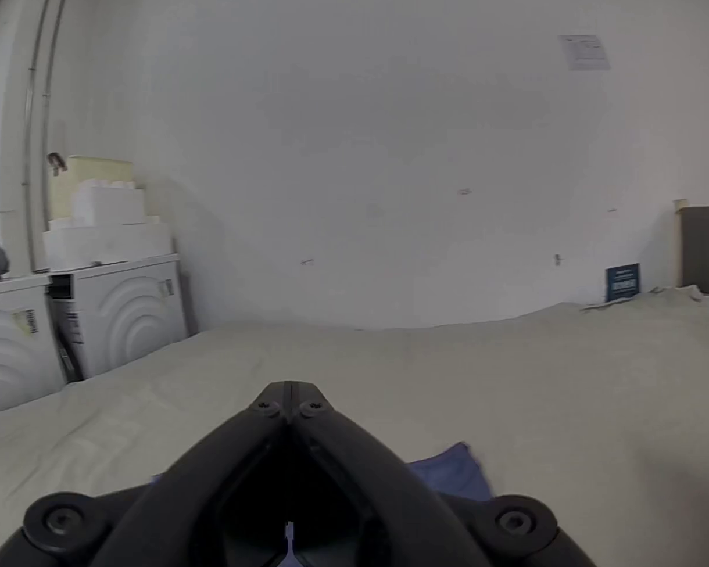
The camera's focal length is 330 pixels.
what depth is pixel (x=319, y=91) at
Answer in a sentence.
Measured from the camera, pixel (x=319, y=91) is 1169 mm away.

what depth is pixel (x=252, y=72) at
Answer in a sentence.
Measured from the camera, pixel (x=252, y=72) is 1200 mm away.

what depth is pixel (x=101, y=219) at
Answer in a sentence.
Measured from the camera, pixel (x=101, y=219) is 949 mm away.

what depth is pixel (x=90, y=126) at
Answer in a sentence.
Measured from the camera, pixel (x=90, y=126) is 1459 mm away.

